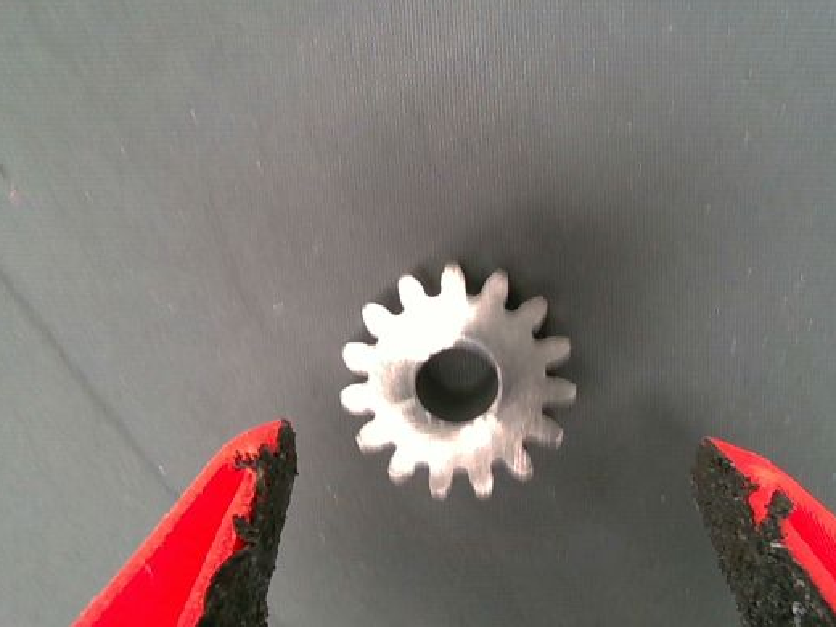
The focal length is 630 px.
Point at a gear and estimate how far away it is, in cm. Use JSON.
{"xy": [447, 320], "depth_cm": 12.9}
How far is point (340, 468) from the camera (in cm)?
13.7
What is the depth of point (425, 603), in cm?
14.1
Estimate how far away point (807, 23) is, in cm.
12.3
